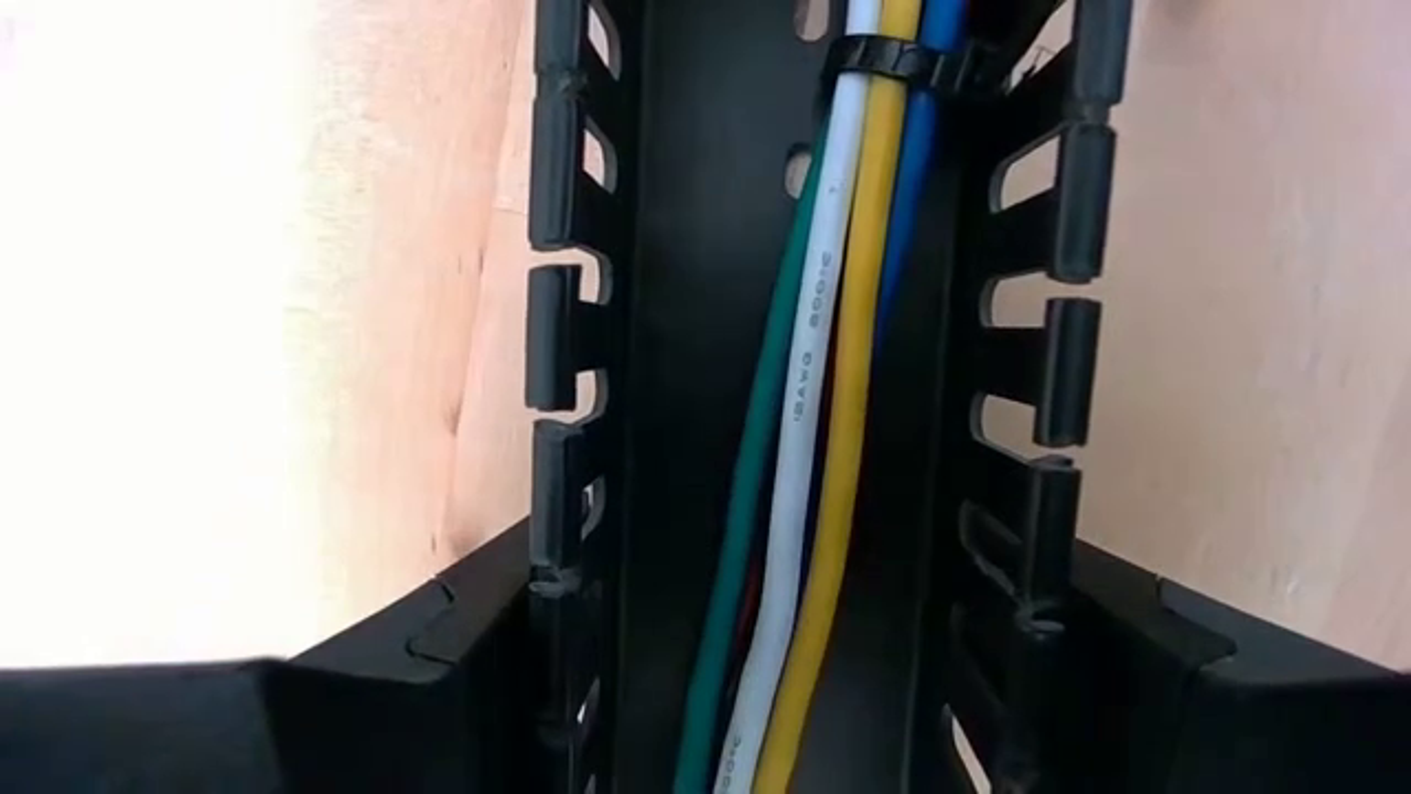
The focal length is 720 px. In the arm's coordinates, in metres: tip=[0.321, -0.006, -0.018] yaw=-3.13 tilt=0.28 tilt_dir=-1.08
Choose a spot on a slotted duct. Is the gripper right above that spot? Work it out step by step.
Slotted duct: pixel (664, 265)
Going straight down, the gripper lands at: (777, 529)
Gap right in the image ≈ -0.016 m
Gap up in the image ≈ 0.039 m
Image right, in the arm's axes = (cos(yaw), sin(yaw)) = (cos(-3.13), sin(-3.13)) = (-1.000, -0.012)
Image up, in the arm's axes = (-sin(yaw), cos(yaw)) = (0.012, -1.000)
Move = gap right * image right + gap up * image up = -0.016 * (-1.000, -0.012) + 0.039 * (0.012, -1.000) = (0.016, -0.039) m
Goal = tip + move = (0.321, -0.006) + (0.016, -0.039) = (0.337, -0.045) m
Length of the move = sqrt(0.016^2 + (-0.039)^2) = 0.042 m
Lined up (within 0.02 m)? 0.042 >= 0.02, so no
